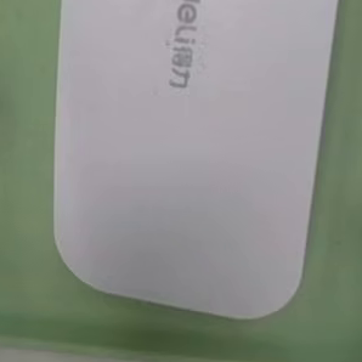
distance from camera to the flat white box near <204, 31> = 17.0cm
pixel <308, 12> depth (from camera) = 16.5cm
viewer distance to pixel <256, 346> = 21.4cm
